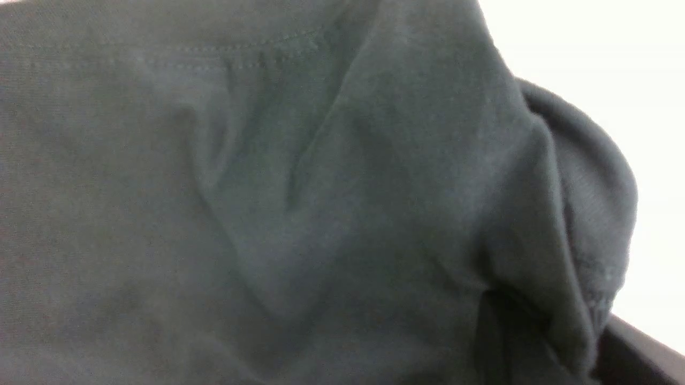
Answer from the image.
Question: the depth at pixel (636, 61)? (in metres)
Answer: 0.200 metres.

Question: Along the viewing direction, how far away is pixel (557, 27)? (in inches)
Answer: 7.8 inches.

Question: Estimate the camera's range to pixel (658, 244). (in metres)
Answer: 0.205 metres.

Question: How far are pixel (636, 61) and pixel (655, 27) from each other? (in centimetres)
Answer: 1.6 centimetres.

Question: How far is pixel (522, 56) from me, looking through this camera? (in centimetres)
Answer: 19.7 centimetres.

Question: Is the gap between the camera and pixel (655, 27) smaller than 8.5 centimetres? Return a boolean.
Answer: False

